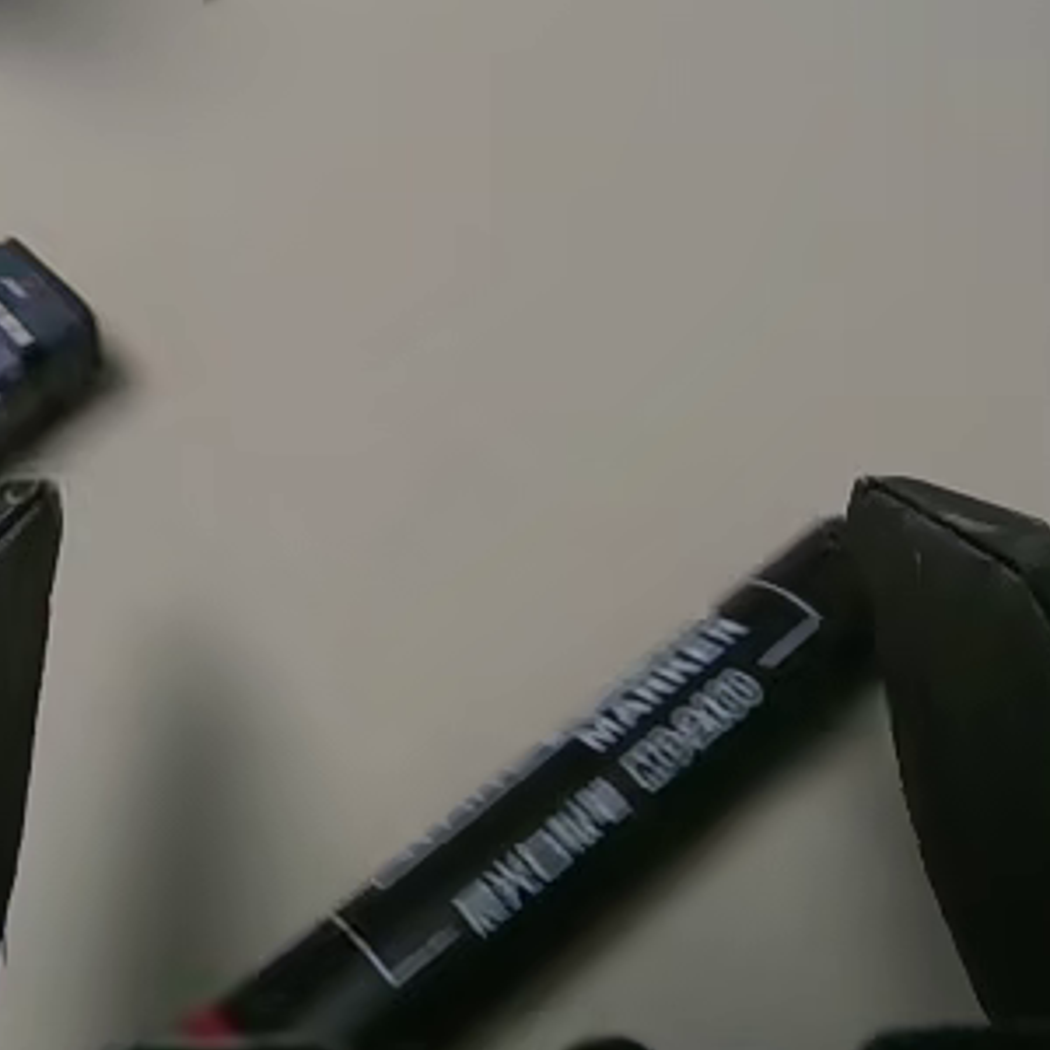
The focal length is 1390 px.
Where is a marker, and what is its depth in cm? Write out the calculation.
Pixel: (561, 834)
Opposite edges: (507, 772), (611, 904)
Span in pixels = sqrt((611 - 507)^2 + (904 - 772)^2) = 168 px
Actual span: about 1.7 cm
Depth = focal length * actual span / span in pixels = 1390 * 1.7 / 168 = 14.1 cm
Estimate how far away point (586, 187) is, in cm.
18.9
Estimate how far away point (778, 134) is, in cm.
19.5
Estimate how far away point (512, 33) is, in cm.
19.9
